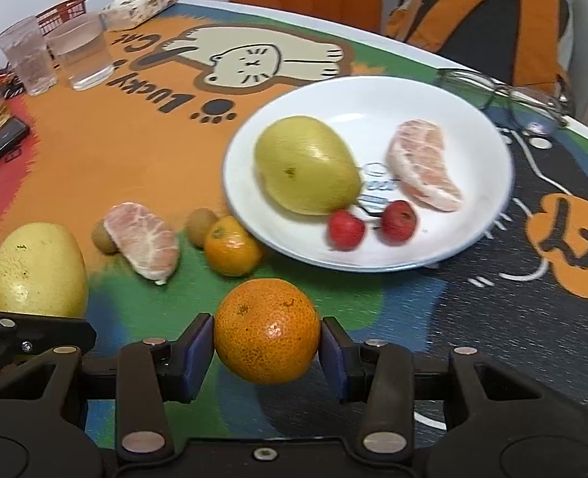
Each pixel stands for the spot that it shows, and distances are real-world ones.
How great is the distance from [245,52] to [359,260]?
379mm

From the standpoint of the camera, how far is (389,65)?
16.98 inches

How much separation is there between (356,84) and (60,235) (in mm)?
268

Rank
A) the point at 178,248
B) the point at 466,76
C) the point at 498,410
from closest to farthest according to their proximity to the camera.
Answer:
the point at 498,410 → the point at 178,248 → the point at 466,76

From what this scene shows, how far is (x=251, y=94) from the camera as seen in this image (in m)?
0.427

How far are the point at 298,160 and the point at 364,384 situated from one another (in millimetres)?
181

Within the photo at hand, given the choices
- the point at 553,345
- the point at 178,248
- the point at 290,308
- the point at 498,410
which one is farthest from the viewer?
the point at 178,248

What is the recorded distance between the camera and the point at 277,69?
45.7cm

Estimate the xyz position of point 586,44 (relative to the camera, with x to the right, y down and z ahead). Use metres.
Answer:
(0.473, -0.300, 0.477)

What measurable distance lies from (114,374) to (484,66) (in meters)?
0.653

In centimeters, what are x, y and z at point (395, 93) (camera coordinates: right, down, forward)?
(8.9, -12.4, 33.3)

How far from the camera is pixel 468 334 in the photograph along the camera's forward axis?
0.225m

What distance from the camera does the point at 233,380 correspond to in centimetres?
22.9

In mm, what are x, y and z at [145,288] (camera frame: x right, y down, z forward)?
(-105, 36, 278)

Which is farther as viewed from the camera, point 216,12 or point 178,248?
point 216,12

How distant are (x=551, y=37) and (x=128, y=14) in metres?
0.737

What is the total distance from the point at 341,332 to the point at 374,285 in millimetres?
137

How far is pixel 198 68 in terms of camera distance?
0.495 m

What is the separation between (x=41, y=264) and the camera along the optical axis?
0.567 ft

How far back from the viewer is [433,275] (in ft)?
0.834

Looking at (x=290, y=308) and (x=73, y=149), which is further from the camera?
(x=73, y=149)

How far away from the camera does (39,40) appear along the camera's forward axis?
509 millimetres

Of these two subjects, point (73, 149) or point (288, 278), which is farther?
point (73, 149)
